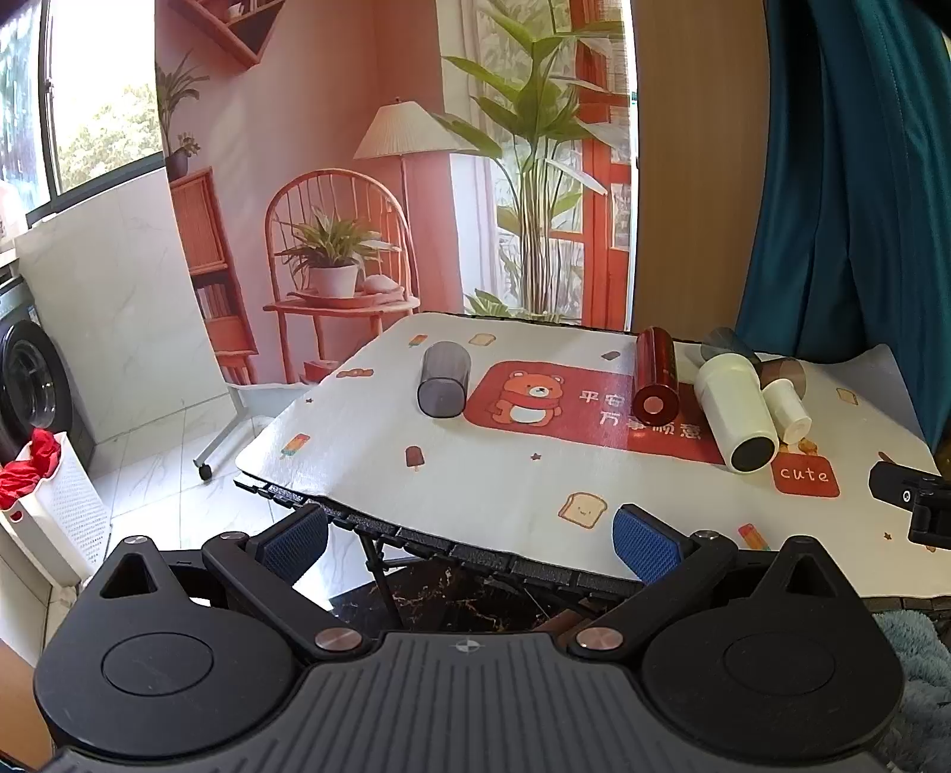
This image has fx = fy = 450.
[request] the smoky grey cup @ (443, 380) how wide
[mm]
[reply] roughly 61 millimetres
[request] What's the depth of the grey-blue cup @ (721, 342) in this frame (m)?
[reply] Close to 0.592 metres.
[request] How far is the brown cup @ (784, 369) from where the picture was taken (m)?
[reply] Depth: 0.502 metres.
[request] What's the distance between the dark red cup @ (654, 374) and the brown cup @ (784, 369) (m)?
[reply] roughly 0.203 metres
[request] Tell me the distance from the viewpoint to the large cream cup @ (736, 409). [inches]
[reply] I'd say 17.1 inches.
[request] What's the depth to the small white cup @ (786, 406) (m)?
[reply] Somewhere near 0.454 metres.
